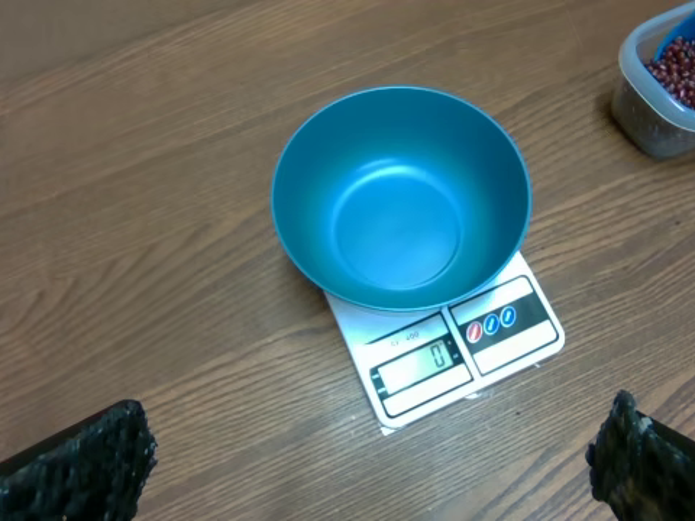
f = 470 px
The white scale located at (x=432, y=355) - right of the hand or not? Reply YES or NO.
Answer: YES
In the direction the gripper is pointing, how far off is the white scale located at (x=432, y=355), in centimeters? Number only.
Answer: 20.8
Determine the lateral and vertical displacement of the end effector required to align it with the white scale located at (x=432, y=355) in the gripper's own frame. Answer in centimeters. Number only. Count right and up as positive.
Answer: [3.8, -14.0]
